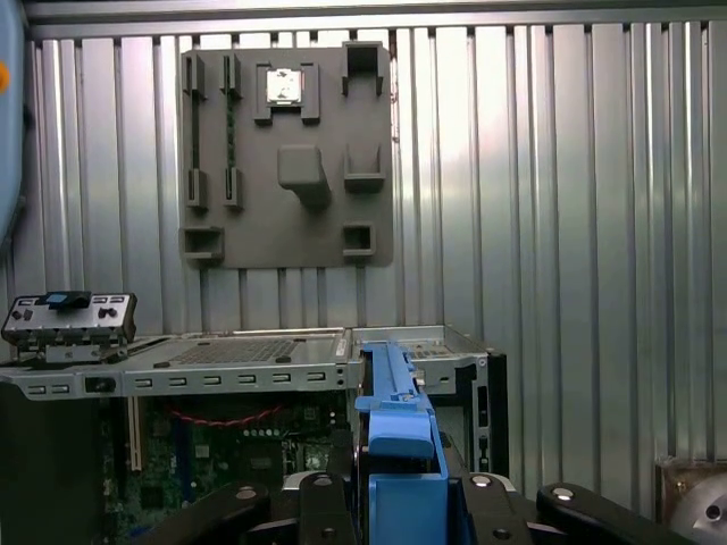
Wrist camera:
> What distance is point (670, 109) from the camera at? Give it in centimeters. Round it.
Estimated at 46 centimeters.
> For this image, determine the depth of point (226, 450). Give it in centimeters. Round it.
About 44 centimeters from the camera.
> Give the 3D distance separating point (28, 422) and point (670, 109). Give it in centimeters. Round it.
I'd say 64 centimeters.
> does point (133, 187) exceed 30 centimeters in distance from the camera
Yes.
